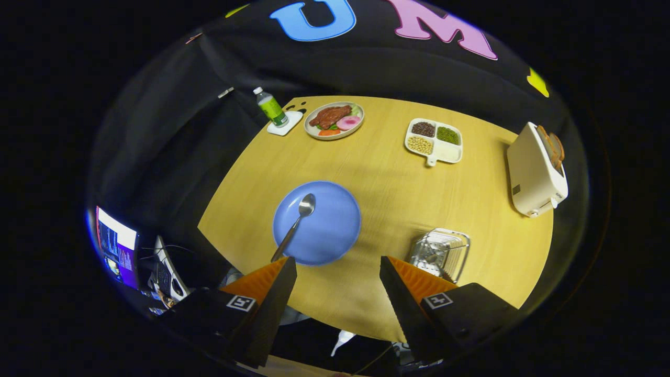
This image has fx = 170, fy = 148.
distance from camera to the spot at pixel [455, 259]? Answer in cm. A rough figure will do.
Roughly 26 centimetres.

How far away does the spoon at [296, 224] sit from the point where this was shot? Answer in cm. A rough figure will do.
37 centimetres or so.

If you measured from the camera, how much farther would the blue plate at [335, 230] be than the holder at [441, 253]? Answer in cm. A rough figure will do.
8 centimetres.

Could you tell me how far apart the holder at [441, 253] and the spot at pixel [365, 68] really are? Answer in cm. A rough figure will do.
About 71 centimetres.

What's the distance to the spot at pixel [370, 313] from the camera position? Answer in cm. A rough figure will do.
About 25 centimetres.

